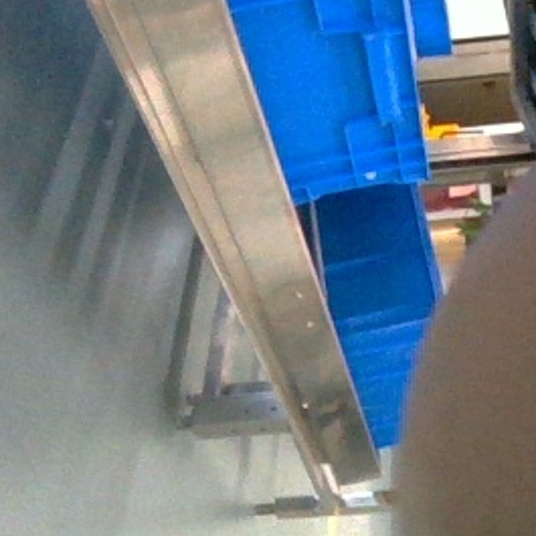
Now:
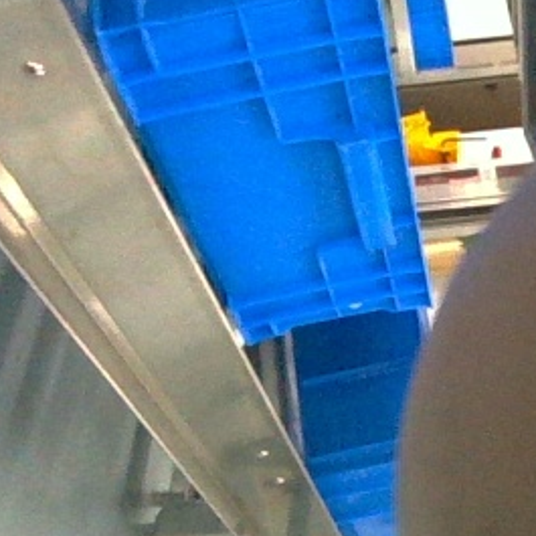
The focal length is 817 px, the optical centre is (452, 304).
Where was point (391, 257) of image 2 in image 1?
[399, 134]
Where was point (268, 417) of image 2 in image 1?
[304, 257]
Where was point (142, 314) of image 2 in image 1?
[222, 156]
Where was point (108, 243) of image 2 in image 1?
[204, 95]
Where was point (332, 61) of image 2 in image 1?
out of view
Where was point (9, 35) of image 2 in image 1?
out of view
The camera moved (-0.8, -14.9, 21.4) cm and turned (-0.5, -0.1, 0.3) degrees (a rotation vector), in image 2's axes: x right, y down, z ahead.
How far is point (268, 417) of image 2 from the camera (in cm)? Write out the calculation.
Same point in image 1: (304, 257)
Lens distortion: small
Without the rotation = (304, 257) rotated by (0.5, 0.1, -0.3) degrees = (305, 251)
Shift in y = 251 - 417 = -166 px
Pixels from centre = 251 - 304 = -53 px
Depth = (focal length * move down - pixels from centre * move ahead) / shift = (817 * (-14.9) - (-53) * 21.4) / (-166) = (-12173.3 - (-1134.2)) / (-166) = -11039.1 / (-166) = 66.5 cm
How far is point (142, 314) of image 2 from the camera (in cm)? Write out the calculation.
Same point in image 1: (222, 156)
Lens distortion: small
Without the rotation = (222, 156) rotated by (0.5, 0.1, -0.3) degrees = (222, 150)
Shift in y = 150 - 314 = -164 px
Pixels from centre = 150 - 304 = -154 px
Depth = (focal length * move down - pixels from centre * move ahead) / shift = (817 * (-14.9) - (-154) * 21.4) / (-164) = (-12173.3 - (-3295.6)) / (-164) = -8877.7 / (-164) = 54.1 cm
